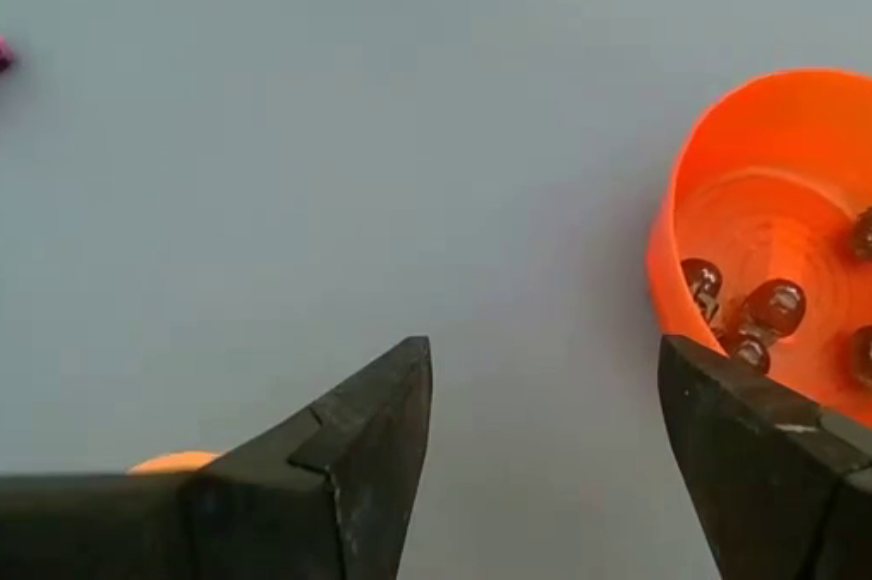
**How far to the side of the end effector does the red-orange bowl seen at (x=843, y=256) lie? Answer in cm.**
11.6 cm right

**Please estimate how far the red-orange bowl seen at (x=843, y=256) lies ahead of the gripper tips along its pointing axis. Answer in cm.**
approximately 9.7 cm

